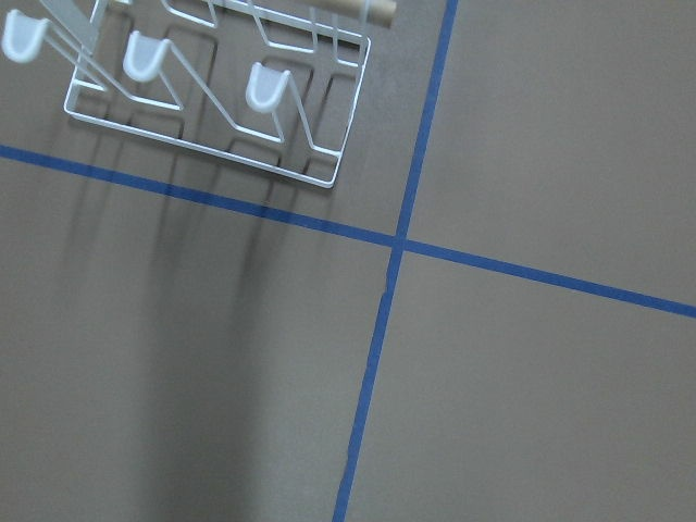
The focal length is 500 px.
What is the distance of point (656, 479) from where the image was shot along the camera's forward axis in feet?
1.424

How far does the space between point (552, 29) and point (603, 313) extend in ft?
0.846

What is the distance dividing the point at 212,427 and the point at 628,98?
46.3 cm

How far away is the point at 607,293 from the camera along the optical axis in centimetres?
44.2

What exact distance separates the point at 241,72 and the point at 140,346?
0.246 m

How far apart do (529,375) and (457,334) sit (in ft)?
0.235

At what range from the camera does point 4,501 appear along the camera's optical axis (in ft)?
1.301

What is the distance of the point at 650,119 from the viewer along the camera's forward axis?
0.454m

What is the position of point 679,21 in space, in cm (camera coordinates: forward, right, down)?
(46.1, 30.5, -22.0)

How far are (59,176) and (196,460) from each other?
26.0cm

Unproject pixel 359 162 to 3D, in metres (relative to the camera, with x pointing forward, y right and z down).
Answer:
(0.433, 0.009, -0.083)

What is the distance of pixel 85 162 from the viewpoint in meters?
0.418

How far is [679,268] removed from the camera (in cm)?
44.8

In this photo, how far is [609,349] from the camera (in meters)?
0.439

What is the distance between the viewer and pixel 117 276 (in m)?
0.414

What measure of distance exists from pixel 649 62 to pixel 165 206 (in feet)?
1.476

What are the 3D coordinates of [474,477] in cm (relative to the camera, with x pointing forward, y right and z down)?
(42.4, 10.6, 18.4)

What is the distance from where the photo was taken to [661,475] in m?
0.435
